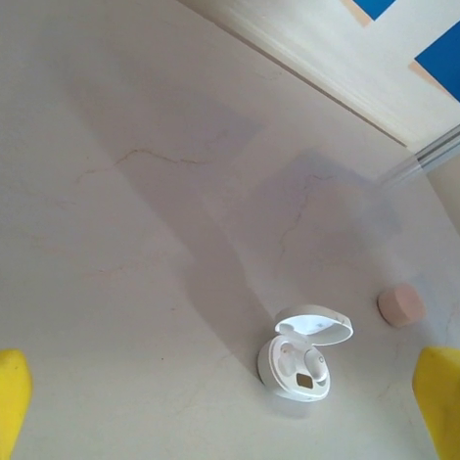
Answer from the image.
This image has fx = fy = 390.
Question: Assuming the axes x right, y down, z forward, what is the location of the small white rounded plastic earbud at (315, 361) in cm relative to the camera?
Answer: (7.1, 9.7, 27.1)

